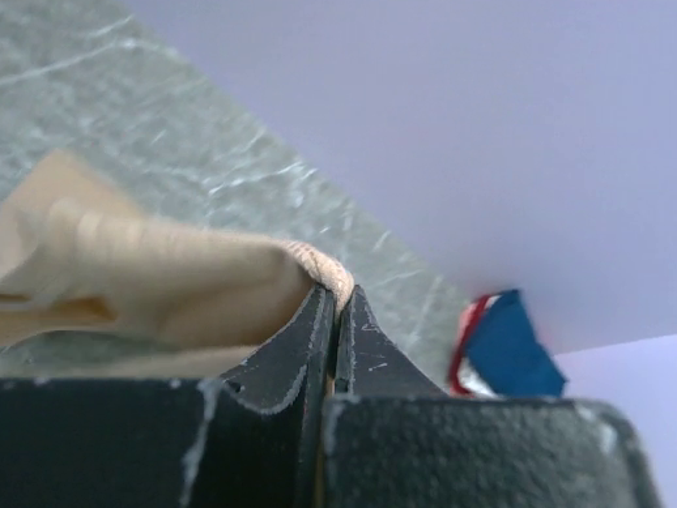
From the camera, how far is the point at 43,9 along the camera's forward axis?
1.961 ft

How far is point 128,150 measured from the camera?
2.028 feet

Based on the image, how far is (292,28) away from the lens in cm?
63.7

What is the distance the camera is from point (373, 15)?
595 millimetres

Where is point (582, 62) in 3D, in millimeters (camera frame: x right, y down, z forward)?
(285, -224, 572)

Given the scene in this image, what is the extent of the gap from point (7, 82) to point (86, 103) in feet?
0.257

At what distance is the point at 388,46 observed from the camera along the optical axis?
622 millimetres

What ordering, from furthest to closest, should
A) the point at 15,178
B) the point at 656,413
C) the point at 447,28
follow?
the point at 656,413
the point at 447,28
the point at 15,178

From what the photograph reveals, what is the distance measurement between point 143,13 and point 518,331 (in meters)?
0.791

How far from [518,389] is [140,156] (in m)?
0.704

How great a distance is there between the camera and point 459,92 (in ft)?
2.123

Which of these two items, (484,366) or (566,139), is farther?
(484,366)

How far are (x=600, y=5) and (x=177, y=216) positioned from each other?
1.766 ft

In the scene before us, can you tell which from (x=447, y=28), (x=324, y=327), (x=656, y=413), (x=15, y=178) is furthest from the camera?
(x=656, y=413)

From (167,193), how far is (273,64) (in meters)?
0.225

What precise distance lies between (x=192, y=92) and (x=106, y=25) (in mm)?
129

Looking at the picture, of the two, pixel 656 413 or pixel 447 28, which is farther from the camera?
pixel 656 413

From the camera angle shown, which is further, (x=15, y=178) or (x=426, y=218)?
(x=426, y=218)

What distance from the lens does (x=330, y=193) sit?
0.832 meters

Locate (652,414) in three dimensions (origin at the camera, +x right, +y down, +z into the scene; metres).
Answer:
(0.563, 0.288, 0.891)

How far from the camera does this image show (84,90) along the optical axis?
602mm

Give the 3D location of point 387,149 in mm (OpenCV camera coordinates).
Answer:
(74, -157, 759)

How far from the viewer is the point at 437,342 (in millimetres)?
909
